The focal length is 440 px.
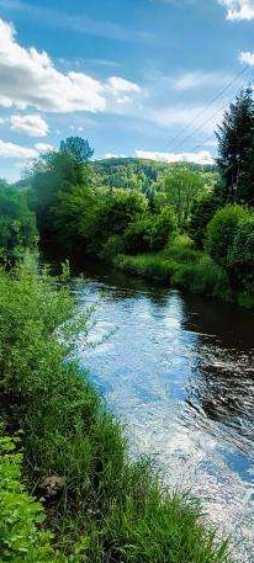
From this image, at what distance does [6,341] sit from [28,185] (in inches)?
2141

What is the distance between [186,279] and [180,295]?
71.2 inches

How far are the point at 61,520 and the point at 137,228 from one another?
2862 cm

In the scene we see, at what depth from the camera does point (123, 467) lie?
14.2 feet

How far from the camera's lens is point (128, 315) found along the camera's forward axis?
46.8 feet

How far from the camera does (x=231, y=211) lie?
18.8 m

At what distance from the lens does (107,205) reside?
123ft

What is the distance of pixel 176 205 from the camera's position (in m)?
44.7

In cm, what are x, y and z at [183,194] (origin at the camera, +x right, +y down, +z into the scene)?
(563, -864, 4402)

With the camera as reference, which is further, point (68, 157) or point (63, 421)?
point (68, 157)

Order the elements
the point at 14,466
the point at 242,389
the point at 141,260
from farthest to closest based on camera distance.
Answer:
the point at 141,260 → the point at 242,389 → the point at 14,466

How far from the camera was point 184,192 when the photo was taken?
44.0m

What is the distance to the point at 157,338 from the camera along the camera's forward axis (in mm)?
11455

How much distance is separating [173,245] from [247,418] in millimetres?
22142

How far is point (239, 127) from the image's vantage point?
93.6ft

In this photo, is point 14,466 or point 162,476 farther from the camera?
point 162,476

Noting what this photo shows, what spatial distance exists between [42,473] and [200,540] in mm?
1728

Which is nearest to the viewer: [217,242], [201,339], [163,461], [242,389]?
[163,461]

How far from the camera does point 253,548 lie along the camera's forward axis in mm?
3787

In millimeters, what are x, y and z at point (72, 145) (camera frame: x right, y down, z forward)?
(-8019, -19954, 67014)

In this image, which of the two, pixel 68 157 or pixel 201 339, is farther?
pixel 68 157

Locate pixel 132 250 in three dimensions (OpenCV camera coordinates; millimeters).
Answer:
(434, -2180, 31791)

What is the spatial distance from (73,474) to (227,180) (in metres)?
26.5
